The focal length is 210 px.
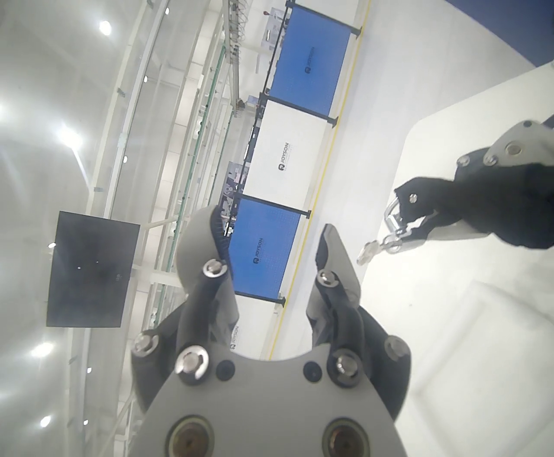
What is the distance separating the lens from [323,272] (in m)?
0.097

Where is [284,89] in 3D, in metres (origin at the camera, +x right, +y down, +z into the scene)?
(0.222, -2.029, 2.958)

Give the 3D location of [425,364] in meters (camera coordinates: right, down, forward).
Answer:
(0.277, 0.241, 0.347)

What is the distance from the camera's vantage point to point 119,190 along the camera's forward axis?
4237 mm

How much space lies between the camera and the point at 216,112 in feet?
15.522

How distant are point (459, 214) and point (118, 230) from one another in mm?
3575

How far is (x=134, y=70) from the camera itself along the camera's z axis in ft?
12.327

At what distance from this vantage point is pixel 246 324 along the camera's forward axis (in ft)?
10.739

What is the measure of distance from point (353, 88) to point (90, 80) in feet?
13.490

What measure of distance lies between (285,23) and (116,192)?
168.08 inches

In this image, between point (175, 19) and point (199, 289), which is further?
point (175, 19)

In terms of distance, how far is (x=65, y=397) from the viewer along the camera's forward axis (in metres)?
3.437

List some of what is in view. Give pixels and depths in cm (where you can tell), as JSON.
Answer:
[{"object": "key", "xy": [367, 254]}, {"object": "small silver lock", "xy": [391, 217], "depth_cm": 21.5}, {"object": "white table", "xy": [454, 346], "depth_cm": 31.7}]

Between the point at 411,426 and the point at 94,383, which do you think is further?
the point at 94,383

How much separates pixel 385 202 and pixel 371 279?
1201 millimetres

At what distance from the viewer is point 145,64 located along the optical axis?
380.1 cm

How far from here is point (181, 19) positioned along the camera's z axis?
13.698 feet

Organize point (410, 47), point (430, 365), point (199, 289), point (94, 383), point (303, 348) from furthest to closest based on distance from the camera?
1. point (94, 383)
2. point (303, 348)
3. point (410, 47)
4. point (430, 365)
5. point (199, 289)
